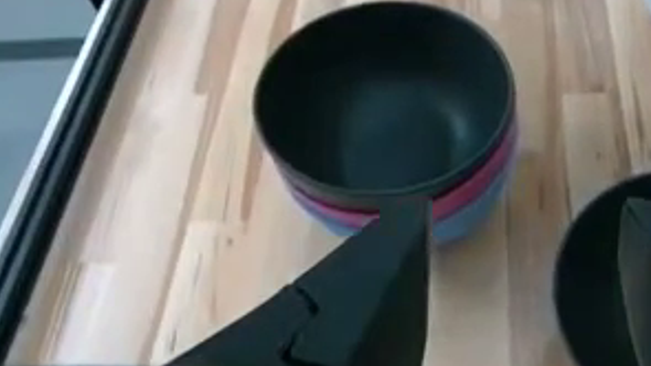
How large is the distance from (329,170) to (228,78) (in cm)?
17.6

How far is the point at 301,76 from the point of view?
1.526ft

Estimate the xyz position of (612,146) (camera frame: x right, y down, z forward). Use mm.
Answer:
(203, -24, 482)

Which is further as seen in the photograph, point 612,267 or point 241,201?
point 241,201

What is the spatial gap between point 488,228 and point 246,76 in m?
0.25

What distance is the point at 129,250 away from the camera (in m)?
0.54

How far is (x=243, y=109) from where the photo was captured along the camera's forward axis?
584mm

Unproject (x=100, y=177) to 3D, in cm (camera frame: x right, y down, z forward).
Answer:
(-16.3, -0.6, 57.9)

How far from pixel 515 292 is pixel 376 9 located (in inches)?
7.94

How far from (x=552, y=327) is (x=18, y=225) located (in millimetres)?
375

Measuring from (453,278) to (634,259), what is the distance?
37.5cm

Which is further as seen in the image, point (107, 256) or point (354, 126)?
point (107, 256)

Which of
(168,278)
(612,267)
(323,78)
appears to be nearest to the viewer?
(612,267)

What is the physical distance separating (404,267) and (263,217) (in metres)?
0.45

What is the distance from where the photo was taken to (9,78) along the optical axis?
2.06 metres

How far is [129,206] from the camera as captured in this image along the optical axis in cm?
55.8

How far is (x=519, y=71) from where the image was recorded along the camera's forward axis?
53.8 centimetres

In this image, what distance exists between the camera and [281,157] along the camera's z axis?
0.43m

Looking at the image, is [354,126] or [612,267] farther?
[354,126]

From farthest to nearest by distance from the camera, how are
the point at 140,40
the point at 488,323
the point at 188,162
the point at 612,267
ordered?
the point at 140,40, the point at 188,162, the point at 488,323, the point at 612,267

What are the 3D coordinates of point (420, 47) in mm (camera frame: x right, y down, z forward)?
(63, -91, 473)

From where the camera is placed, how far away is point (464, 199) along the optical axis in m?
0.40

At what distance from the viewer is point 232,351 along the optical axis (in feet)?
0.22
